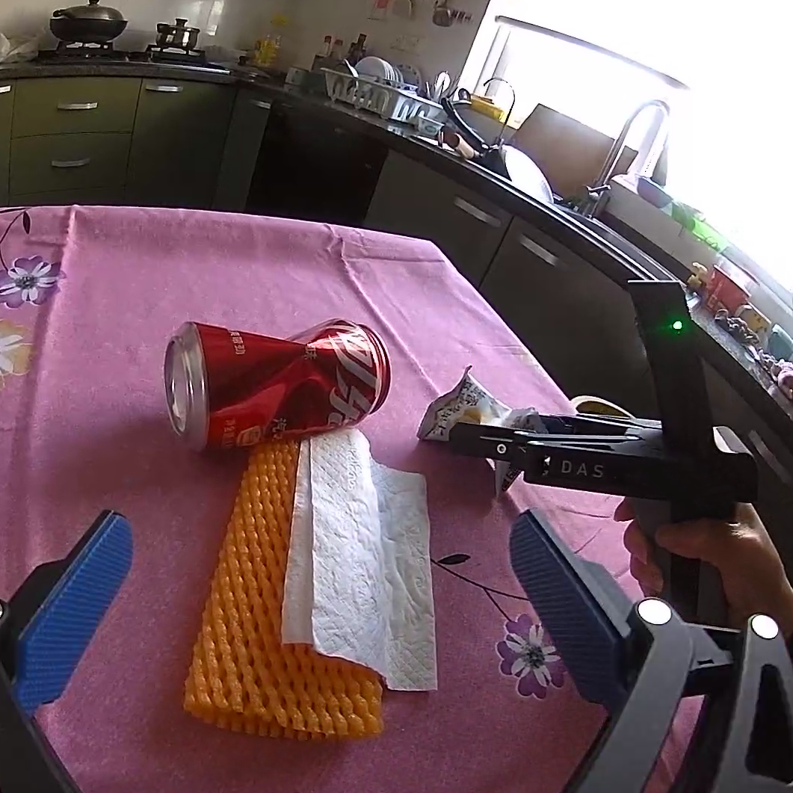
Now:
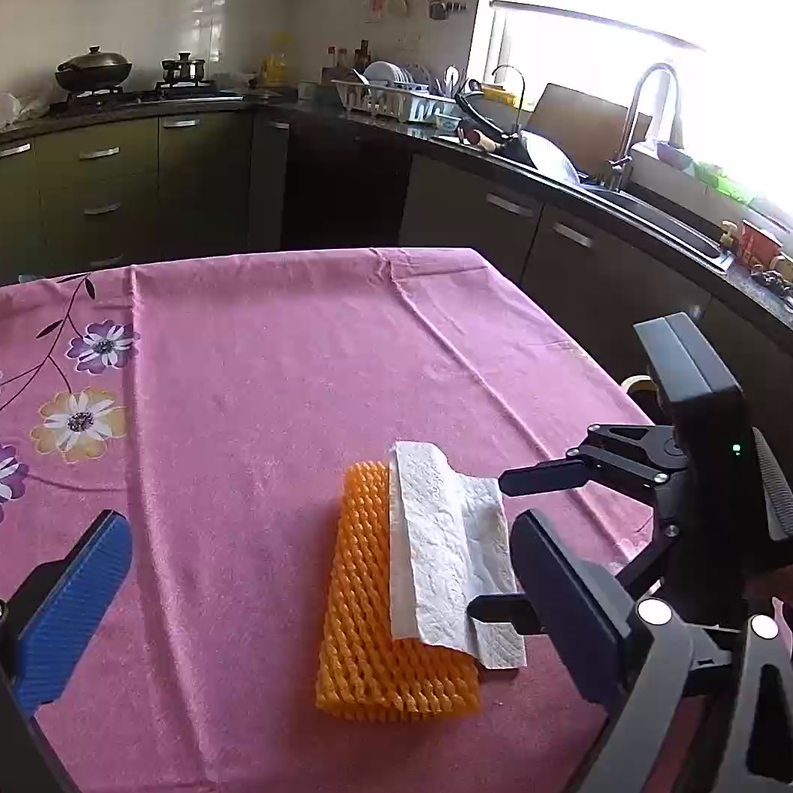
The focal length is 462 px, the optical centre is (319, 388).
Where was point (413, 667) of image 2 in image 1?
[304, 677]
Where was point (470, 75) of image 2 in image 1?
[461, 83]
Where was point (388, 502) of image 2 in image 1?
[294, 484]
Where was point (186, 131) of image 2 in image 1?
[167, 96]
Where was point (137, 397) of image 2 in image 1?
[47, 336]
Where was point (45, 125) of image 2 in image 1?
[29, 70]
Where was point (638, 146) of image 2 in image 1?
[619, 178]
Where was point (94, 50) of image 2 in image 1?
[93, 2]
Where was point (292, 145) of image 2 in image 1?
[270, 125]
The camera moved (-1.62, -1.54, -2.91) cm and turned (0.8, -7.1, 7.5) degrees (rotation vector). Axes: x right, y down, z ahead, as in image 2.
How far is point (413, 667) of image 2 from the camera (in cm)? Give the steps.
Match in image 1: (304, 677)
Lens distortion: too large to triangulate
Depth by eye ≈ 16.6 cm
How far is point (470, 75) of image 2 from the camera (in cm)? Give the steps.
Match in image 1: (461, 83)
Lens distortion: too large to triangulate
Depth by eye ≈ 136.8 cm
